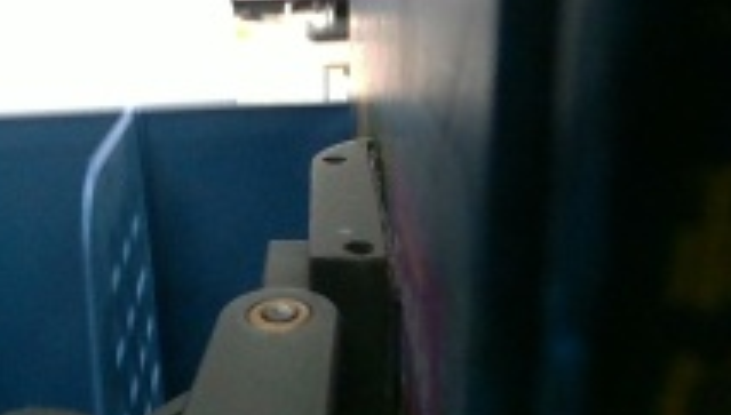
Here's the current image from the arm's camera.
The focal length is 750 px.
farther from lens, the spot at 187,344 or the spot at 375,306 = the spot at 187,344
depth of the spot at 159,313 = 264 mm
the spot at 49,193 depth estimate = 247 mm
